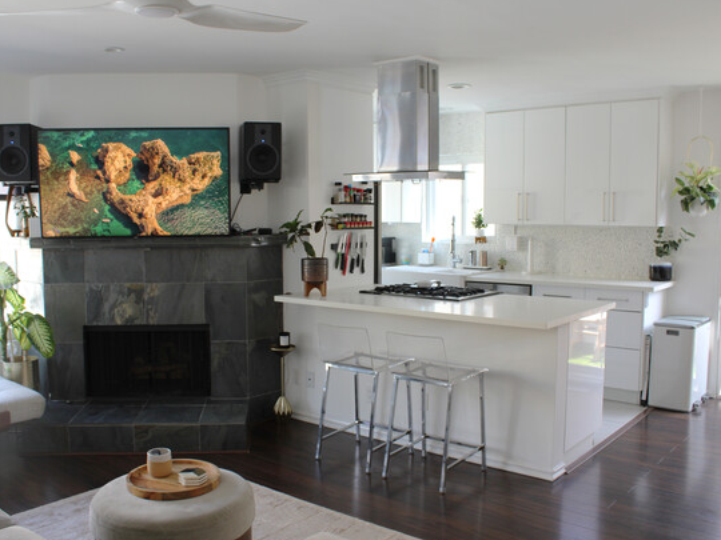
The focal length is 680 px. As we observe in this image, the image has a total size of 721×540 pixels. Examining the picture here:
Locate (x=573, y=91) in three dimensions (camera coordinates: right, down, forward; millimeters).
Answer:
(1817, -1527, 5825)

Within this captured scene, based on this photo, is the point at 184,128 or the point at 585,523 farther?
the point at 184,128

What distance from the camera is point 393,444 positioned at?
177 inches

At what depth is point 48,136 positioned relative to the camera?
189 inches

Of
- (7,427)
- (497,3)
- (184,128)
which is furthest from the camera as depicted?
(184,128)

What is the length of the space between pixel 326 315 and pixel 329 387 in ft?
1.74

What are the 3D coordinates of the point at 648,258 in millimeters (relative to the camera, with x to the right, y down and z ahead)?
(2540, -106, 6034)

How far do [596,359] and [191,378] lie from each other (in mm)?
2899

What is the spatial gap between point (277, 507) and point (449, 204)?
4.57m

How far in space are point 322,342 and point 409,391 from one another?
667 millimetres

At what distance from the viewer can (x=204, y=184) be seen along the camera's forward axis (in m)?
4.97

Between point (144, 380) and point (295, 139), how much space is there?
215 cm

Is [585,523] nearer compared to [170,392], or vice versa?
[585,523]

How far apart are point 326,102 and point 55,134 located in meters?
1.98

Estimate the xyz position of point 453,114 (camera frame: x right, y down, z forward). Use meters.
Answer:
(0.99, -1.66, 7.23)

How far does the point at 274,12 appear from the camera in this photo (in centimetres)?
346

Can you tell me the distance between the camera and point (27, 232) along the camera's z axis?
501 centimetres

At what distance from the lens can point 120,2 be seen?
2398 millimetres

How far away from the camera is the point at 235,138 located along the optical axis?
507cm

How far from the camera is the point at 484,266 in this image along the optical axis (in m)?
6.97

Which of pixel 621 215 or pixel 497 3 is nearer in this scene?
pixel 497 3

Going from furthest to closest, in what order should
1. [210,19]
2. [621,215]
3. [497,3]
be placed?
[621,215], [497,3], [210,19]

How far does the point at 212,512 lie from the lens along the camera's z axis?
2596mm
